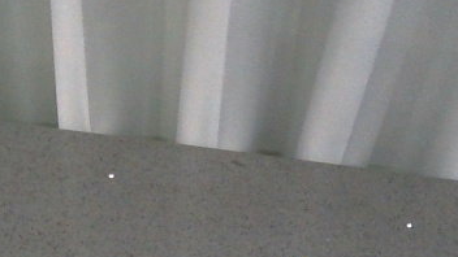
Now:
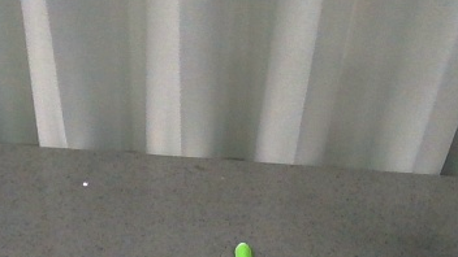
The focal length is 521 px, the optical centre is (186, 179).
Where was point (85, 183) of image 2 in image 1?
[111, 175]
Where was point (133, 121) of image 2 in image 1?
[164, 106]
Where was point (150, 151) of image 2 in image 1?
[181, 140]
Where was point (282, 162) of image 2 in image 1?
[328, 162]
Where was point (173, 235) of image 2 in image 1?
[212, 243]
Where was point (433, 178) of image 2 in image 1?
out of view
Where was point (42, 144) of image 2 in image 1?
[62, 126]
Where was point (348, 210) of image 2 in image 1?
[404, 223]
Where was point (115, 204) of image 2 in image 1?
[145, 202]
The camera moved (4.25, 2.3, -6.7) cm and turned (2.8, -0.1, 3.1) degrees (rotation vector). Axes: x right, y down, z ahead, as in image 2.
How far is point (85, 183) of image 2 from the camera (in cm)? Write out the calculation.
In image 1: (111, 175)
Lens distortion: small
Corrected for the turn = (111, 175) rotated by (-2.8, 0.1, -3.1) degrees = (112, 205)
Disparity in x = 112 - 85 = 27 px
Pixels from centre = 112 - 186 = -74 px
Depth = (focal length * move right - pixels from centre * move ahead) / disparity = (521 * 4.25 - (-74) * (-6.7)) / 27 = (2214.25 - 495.8) / 27 = 1718.45 / 27 = 63.6 cm
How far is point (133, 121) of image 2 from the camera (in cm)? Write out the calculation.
In image 1: (164, 106)
Lens distortion: small
Corrected for the turn = (164, 106) rotated by (-2.8, 0.1, -3.1) degrees = (162, 133)
Disparity in x = 162 - 133 = 29 px
Pixels from centre = 162 - 186 = -24 px
Depth = (focal length * move right - pixels from centre * move ahead) / disparity = (521 * 4.25 - (-24) * (-6.7)) / 29 = (2214.25 - 160.8) / 29 = 2053.45 / 29 = 70.8 cm
